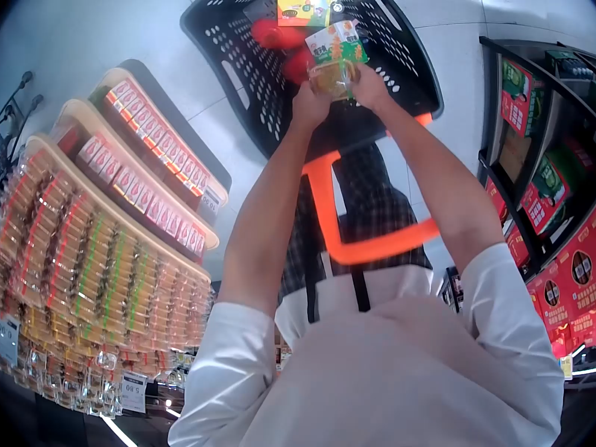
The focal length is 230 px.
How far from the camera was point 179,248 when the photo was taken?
868 millimetres

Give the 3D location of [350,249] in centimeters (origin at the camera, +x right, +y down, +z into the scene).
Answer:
(8.7, 4.4, 37.7)

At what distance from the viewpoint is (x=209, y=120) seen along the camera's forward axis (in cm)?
100.4

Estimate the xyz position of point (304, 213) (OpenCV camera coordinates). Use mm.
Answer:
(16, -26, 600)

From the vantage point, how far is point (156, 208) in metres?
0.784

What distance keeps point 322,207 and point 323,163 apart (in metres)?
0.101

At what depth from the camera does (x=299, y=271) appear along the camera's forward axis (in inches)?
21.31

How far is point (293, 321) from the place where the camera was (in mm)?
480

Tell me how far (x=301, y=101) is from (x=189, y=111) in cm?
85.6

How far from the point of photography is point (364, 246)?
36.3 cm

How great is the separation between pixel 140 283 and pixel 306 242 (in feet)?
1.953

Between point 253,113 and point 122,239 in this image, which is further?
point 122,239

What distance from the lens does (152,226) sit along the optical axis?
75.2 cm

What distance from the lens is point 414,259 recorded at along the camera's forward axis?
0.438 m

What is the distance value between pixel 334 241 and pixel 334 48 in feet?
1.564

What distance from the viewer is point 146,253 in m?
0.696

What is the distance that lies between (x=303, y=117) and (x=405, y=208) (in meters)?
0.318

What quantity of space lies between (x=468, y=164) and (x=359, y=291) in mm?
1349

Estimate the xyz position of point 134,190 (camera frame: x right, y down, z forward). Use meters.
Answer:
(-0.600, -0.110, 0.684)

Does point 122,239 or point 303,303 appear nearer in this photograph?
point 303,303
